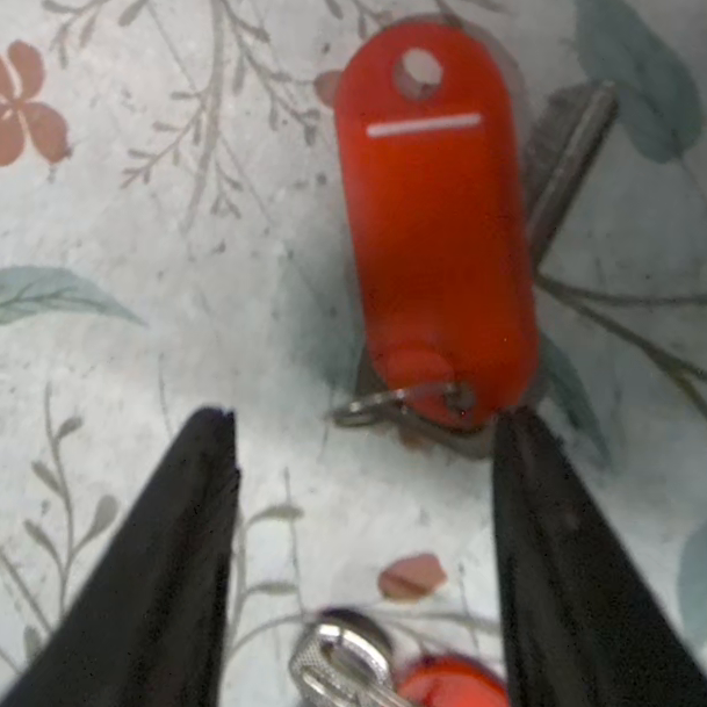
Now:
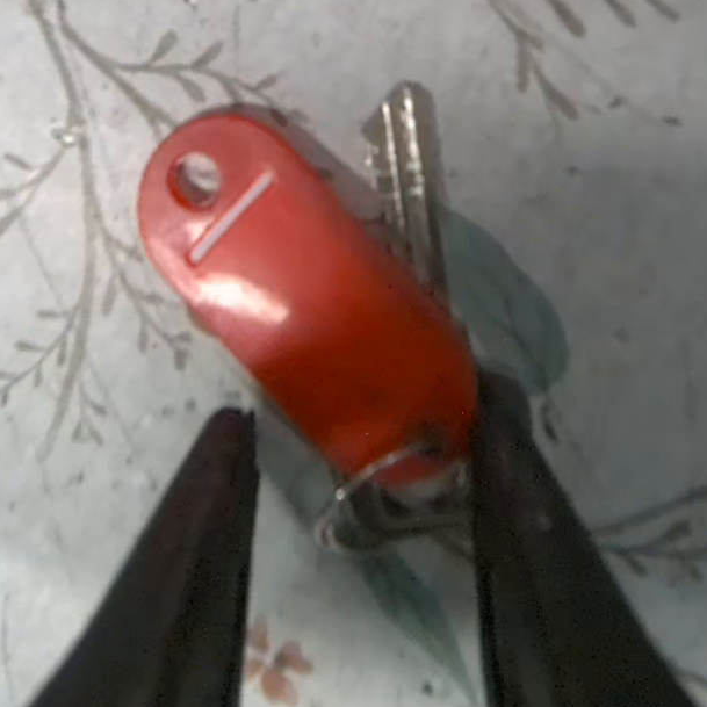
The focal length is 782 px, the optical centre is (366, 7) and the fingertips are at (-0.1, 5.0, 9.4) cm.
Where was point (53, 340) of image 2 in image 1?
[188, 121]
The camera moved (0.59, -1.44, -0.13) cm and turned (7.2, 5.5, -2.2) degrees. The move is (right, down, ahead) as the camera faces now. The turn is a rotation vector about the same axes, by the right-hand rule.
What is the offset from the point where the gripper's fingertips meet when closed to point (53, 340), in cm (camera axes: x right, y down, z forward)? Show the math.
In image 1: (188, 121)
Lens distortion: small, but non-square pixels can throw off triangulation
Depth by eye ≈ 10.1 cm
Right of the camera ≈ -4.0 cm
Down from the camera ≈ 4.0 cm
Offset = (right, down, depth) - fingertips = (-4.0, 4.0, 10.1) - (-0.1, 5.0, 9.4) = (-3.9, -1.0, 0.7) cm
Between the fingers? maybe
